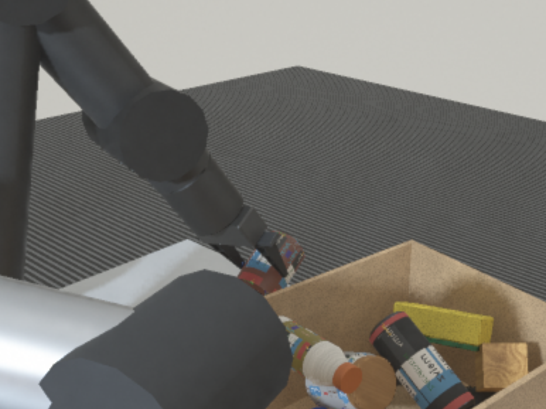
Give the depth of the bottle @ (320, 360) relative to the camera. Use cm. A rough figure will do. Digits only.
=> 77
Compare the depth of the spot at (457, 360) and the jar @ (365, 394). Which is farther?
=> spot at (457, 360)
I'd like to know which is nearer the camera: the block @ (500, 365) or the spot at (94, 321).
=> spot at (94, 321)
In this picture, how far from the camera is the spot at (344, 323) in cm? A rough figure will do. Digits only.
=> 96
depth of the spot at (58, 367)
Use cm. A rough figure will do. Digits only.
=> 41
